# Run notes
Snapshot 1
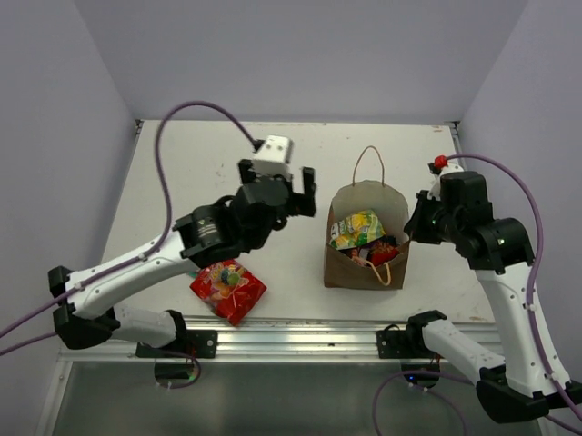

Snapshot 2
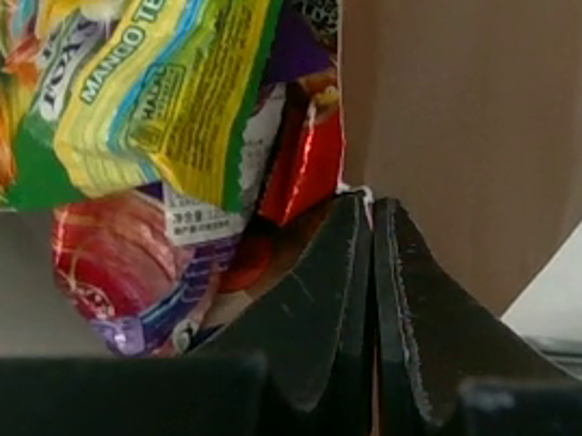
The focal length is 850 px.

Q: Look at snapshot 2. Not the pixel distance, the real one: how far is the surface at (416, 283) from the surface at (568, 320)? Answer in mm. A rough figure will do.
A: 330 millimetres
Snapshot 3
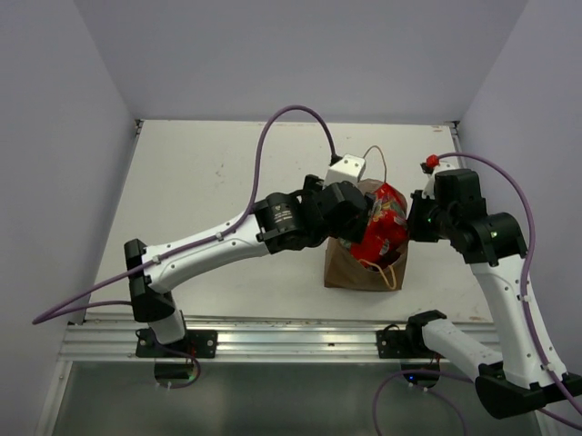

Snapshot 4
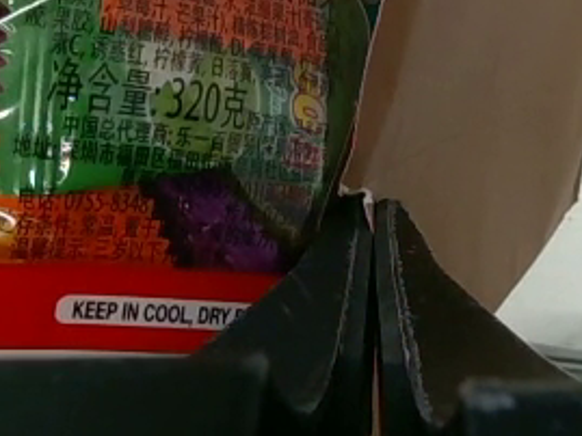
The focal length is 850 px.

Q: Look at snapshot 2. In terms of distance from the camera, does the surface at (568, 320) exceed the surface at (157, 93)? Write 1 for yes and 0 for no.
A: 1
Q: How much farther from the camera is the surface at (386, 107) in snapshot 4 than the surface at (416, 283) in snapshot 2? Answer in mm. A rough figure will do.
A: 29 millimetres
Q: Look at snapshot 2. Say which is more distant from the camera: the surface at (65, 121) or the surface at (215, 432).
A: the surface at (65, 121)
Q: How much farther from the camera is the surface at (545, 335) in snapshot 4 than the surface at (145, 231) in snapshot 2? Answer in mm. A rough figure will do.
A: 194 millimetres
